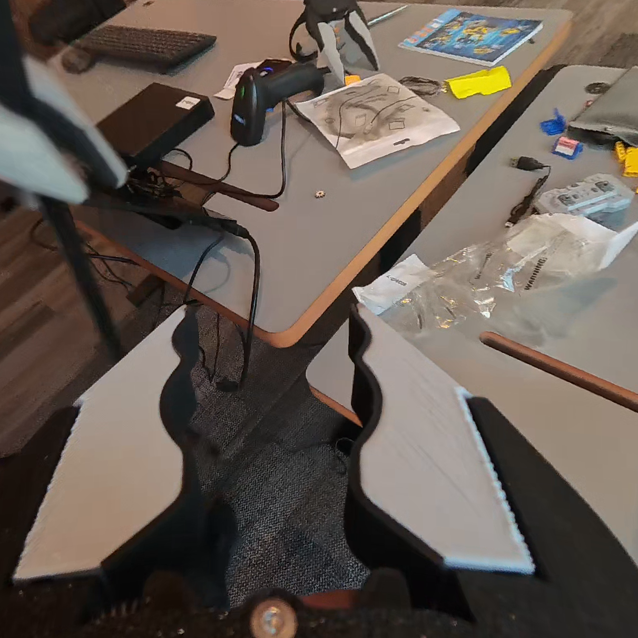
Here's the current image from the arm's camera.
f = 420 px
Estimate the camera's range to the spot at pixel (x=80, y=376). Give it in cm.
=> It's 145.5 centimetres away.
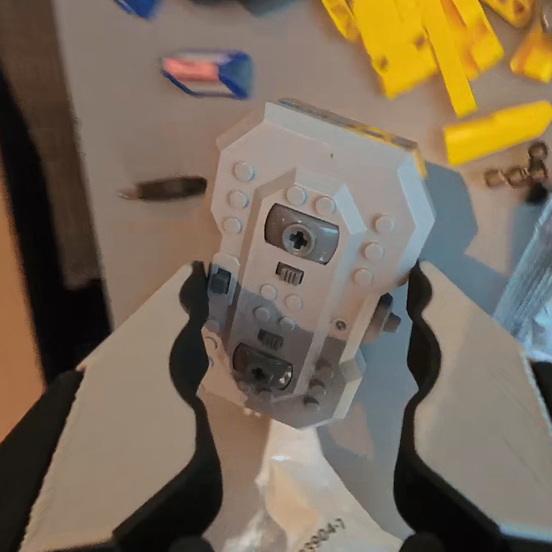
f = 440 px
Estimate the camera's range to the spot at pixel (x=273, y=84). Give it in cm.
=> It's 21.8 centimetres away.
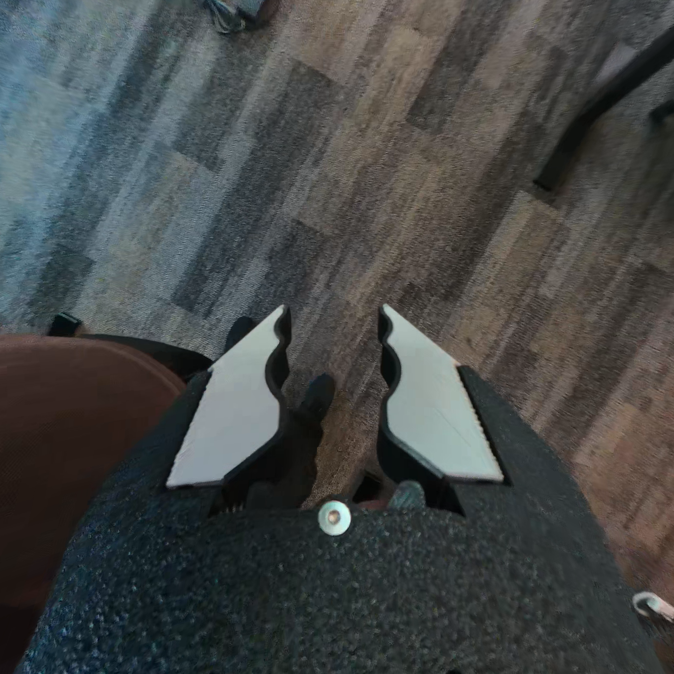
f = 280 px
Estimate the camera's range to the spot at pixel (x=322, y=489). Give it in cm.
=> It's 111.8 centimetres away.
